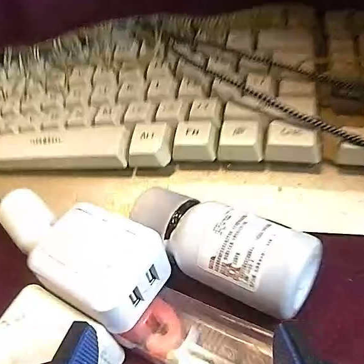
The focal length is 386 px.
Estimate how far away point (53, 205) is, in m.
0.212
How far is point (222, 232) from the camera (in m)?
0.141
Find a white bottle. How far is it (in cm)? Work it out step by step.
Location: (247, 256)
Endpoints: (206, 284), (238, 209)
Apparent size = sqrt((238 - 206)^2 + (284 - 209)^2) = 82 px
Physical size ≈ 3.1 cm
Depth = focal length * physical size / apparent size = 386 * 3.1 / 82 = 14.6 cm
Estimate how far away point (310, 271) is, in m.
0.136
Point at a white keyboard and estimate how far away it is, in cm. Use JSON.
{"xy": [141, 131], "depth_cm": 19.6}
